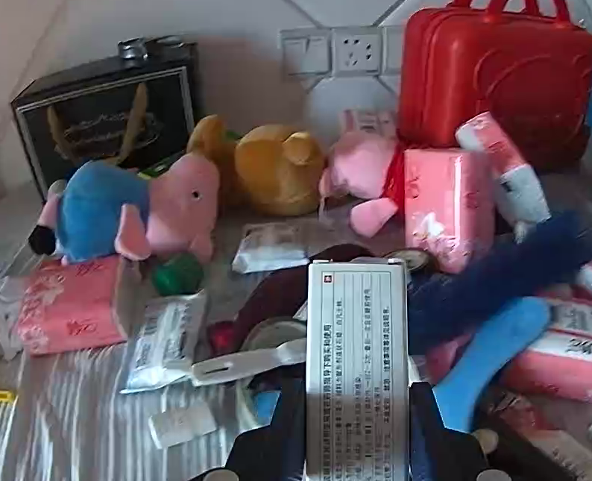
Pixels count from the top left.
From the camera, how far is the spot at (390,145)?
About 47.3 cm
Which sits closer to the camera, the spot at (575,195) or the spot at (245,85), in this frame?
The spot at (575,195)
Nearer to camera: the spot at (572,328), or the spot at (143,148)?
The spot at (572,328)
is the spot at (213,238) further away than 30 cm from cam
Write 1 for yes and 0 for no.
1
